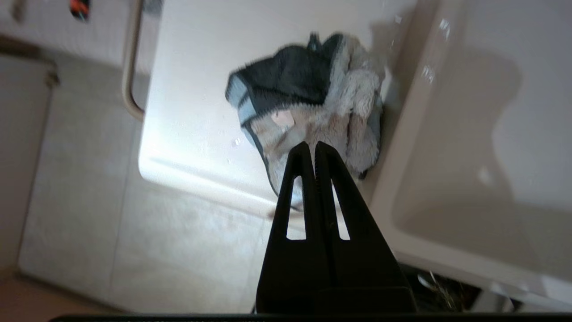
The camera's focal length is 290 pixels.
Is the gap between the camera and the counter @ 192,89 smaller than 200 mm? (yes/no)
no

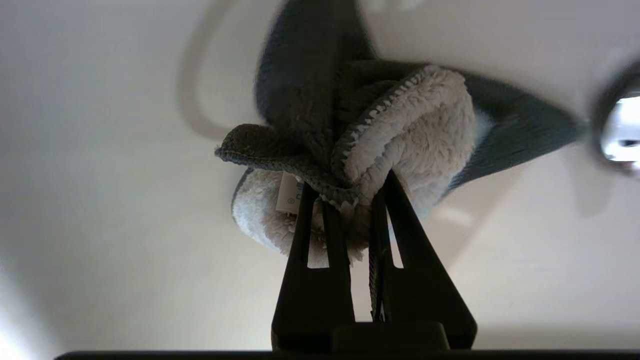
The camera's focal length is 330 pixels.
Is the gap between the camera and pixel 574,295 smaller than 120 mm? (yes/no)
no

